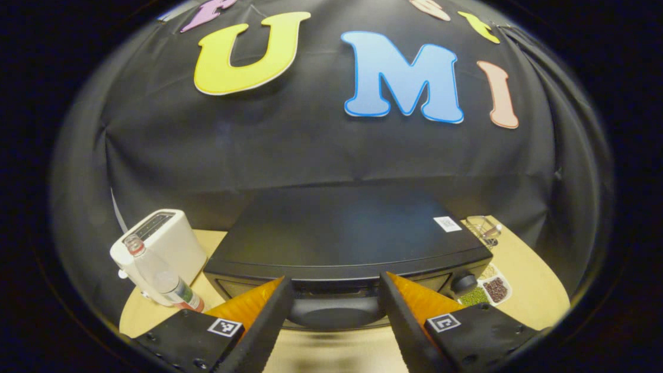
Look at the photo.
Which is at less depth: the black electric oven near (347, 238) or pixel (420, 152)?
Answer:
The black electric oven near (347, 238).
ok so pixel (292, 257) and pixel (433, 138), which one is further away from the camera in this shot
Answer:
Pixel (433, 138).
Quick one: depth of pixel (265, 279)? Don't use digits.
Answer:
Six inches.
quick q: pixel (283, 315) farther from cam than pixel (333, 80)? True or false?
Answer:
False.
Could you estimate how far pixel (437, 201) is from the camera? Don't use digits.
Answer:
Twelve inches.
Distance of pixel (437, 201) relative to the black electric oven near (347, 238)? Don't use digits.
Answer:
Eight inches.
